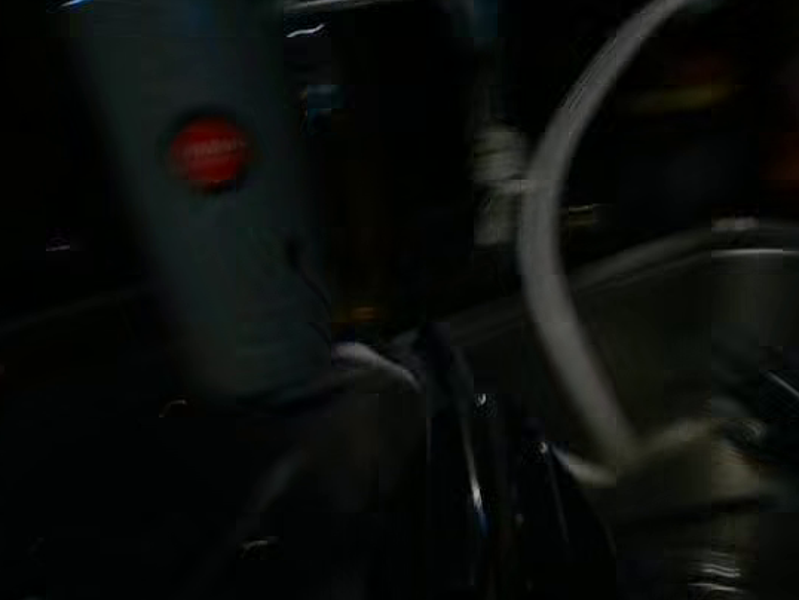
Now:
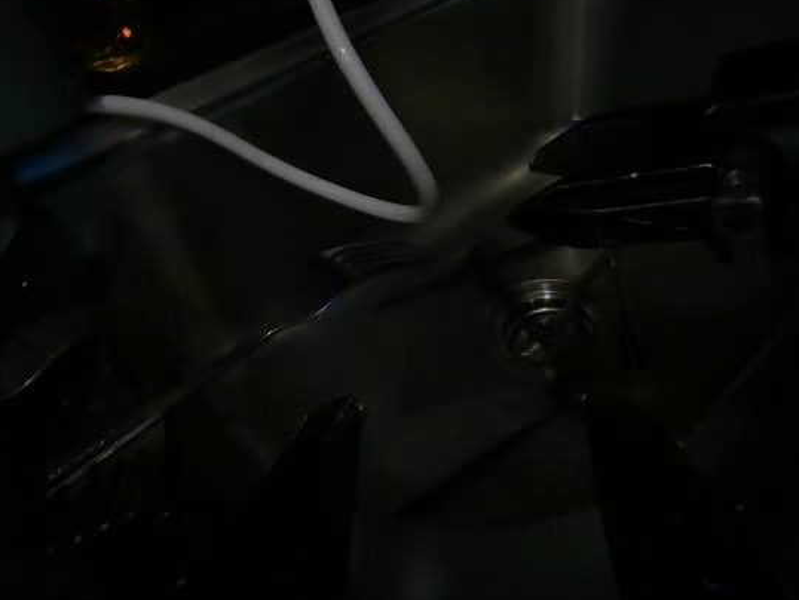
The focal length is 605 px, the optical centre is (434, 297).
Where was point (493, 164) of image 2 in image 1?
[685, 402]
